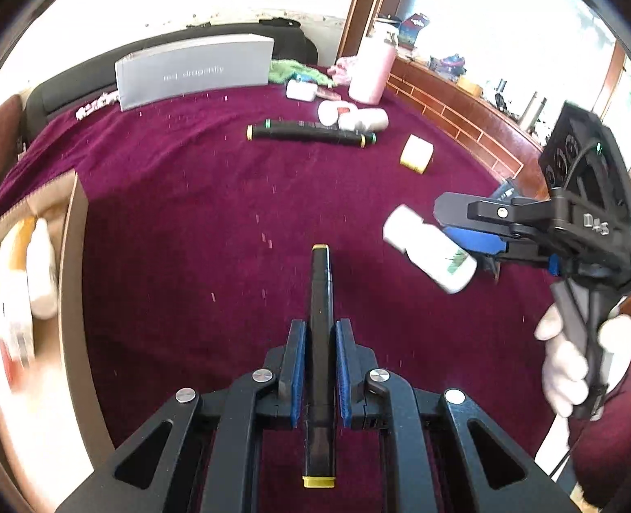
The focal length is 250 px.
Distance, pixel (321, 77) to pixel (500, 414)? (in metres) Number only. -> 0.627
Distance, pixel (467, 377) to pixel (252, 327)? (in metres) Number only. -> 0.154
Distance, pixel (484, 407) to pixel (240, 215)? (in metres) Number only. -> 0.240
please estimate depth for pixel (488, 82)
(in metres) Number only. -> 0.653
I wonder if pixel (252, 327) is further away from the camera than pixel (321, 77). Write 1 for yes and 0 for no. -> 0
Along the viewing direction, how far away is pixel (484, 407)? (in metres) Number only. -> 0.127
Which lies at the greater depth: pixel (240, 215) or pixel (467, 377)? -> pixel (240, 215)
